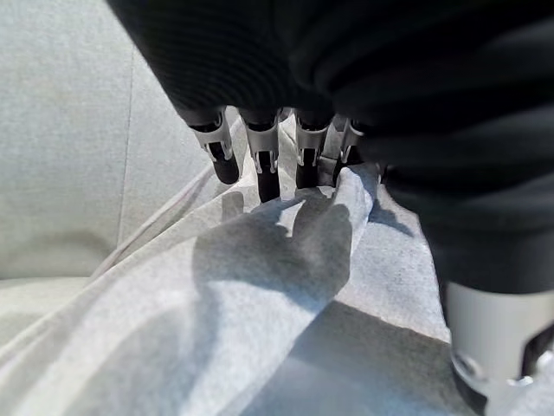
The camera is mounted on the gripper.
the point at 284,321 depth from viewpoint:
106 millimetres
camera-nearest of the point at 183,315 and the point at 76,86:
the point at 183,315
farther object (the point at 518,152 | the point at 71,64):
the point at 71,64
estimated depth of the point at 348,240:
131 millimetres
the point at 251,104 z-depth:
82 millimetres
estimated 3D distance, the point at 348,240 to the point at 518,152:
90 millimetres
